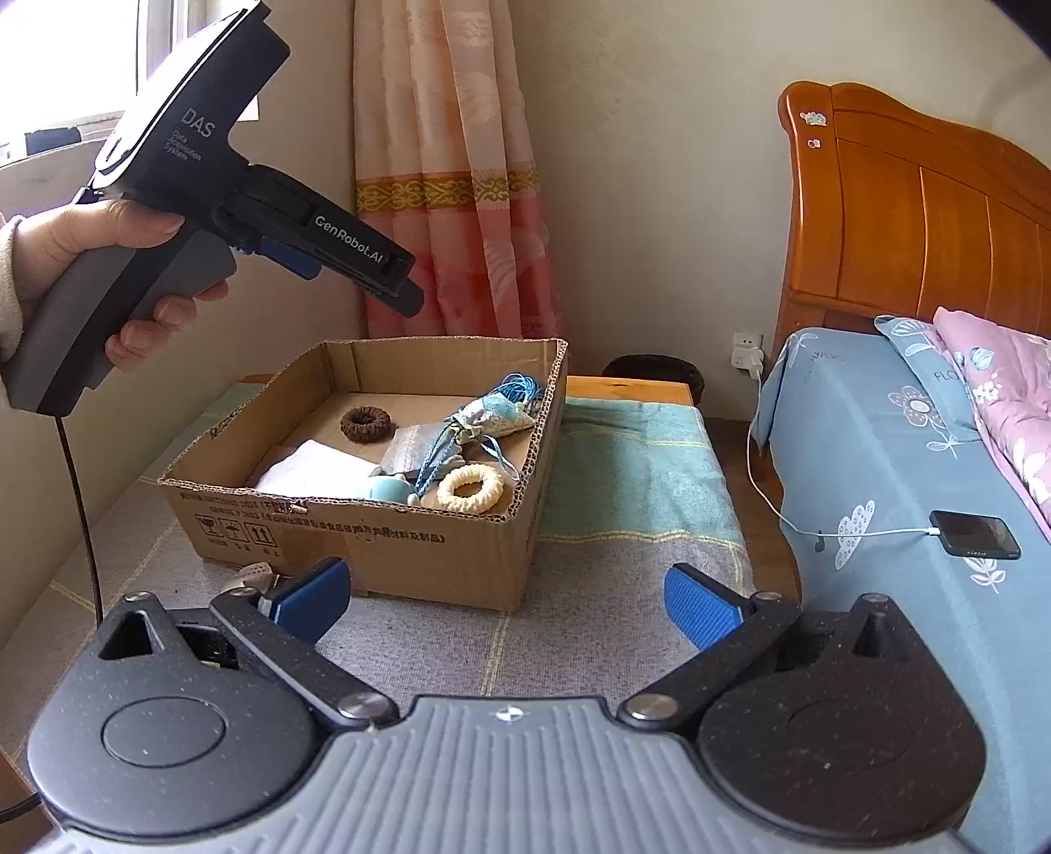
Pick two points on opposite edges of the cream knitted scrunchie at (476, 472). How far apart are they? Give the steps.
Actual size ≈ 4.3 cm
Opposite edges: (440, 483), (501, 493)
Size in pixels = √((501 - 440)² + (493 - 483)²) = 62 px
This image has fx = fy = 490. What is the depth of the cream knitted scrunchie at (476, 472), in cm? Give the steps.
Depth = focal length · actual size / size in pixels = 490 · 4.3 / 62 = 34.0 cm
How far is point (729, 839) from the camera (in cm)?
3.3
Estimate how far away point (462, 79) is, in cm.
66.8
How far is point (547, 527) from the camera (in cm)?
33.3
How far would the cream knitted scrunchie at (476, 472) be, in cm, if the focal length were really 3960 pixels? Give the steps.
Depth = focal length · actual size / size in pixels = 3960 · 4.3 / 62 = 274.6 cm
